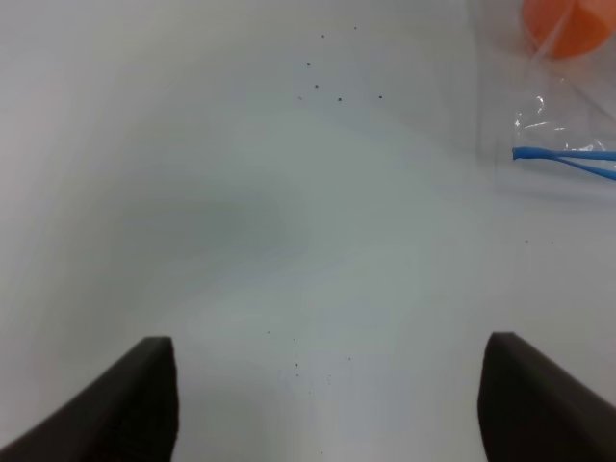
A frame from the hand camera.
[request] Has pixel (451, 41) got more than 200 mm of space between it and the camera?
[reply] Yes.
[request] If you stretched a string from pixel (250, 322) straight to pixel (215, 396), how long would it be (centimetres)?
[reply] Approx. 5.2 cm.
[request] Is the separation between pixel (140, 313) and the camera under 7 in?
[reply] No.
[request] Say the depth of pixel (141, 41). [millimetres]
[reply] Approx. 473 mm.
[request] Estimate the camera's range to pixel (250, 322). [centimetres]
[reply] Approx. 39.7 cm.
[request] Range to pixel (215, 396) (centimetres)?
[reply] Approx. 38.1 cm.
